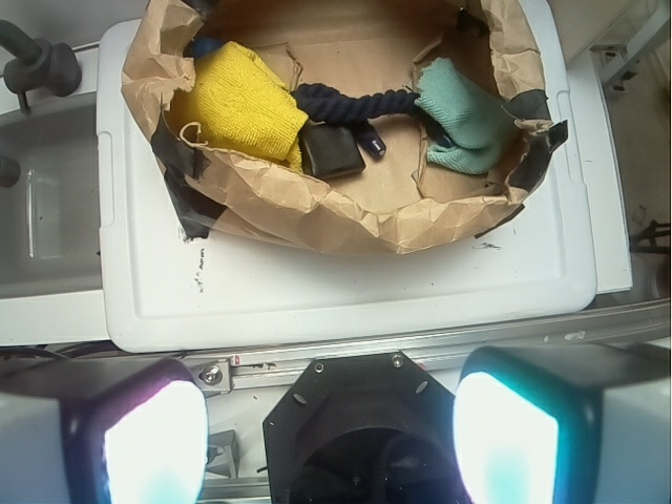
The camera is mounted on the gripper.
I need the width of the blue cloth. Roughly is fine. 8 centimetres, roughly.
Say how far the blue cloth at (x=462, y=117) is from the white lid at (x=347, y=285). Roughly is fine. I get 16 centimetres.
